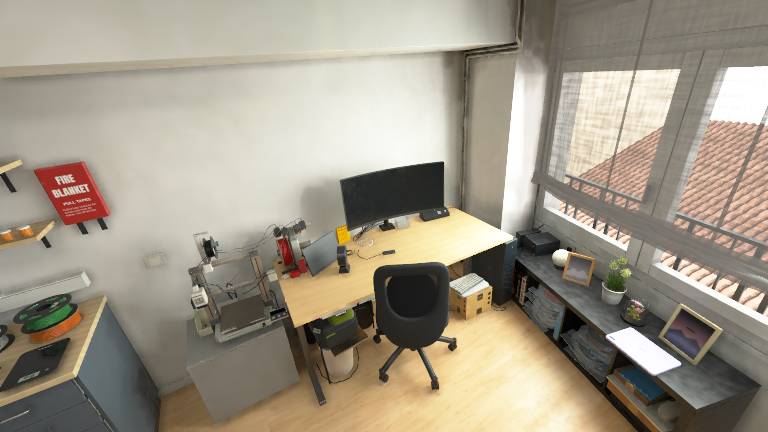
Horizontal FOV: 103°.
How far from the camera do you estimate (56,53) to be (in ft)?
3.31

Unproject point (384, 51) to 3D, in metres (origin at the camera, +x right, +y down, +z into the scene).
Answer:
(0.003, -0.966, 1.788)

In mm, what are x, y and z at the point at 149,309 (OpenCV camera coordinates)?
(-1447, 577, 1880)

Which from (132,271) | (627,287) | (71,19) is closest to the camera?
(71,19)

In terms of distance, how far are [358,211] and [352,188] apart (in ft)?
0.57

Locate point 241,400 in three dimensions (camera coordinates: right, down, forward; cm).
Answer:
(-89.3, 115.6, 190.8)

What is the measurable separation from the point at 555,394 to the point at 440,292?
3.476 ft

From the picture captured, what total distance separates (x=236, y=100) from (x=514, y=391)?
244.2cm

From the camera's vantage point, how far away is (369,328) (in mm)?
2499

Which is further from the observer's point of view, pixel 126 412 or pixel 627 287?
pixel 627 287

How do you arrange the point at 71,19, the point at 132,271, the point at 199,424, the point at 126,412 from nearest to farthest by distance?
the point at 71,19
the point at 126,412
the point at 132,271
the point at 199,424

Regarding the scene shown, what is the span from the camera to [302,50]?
54.26 inches

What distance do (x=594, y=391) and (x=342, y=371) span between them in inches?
62.97

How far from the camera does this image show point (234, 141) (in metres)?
1.82

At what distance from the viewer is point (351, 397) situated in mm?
1975

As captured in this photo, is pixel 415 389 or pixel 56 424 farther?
pixel 415 389

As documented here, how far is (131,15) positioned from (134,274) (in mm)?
1385

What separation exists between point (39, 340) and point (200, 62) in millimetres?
1494

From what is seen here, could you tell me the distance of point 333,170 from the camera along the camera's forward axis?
7.217 feet

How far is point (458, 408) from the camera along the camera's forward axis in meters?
1.85

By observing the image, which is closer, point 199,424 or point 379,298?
point 379,298

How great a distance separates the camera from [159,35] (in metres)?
1.12

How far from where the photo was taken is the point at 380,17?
59.33 inches
